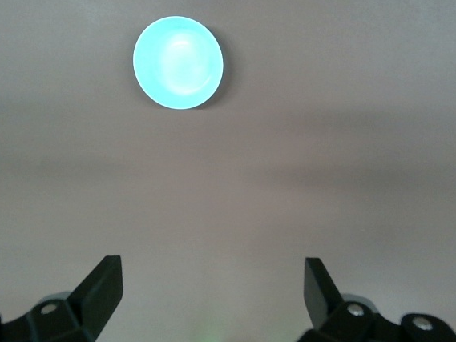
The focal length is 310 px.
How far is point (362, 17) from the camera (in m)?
0.432
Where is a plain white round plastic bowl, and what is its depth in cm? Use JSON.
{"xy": [179, 66], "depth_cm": 45.1}
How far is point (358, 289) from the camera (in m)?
0.574
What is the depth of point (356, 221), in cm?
53.0
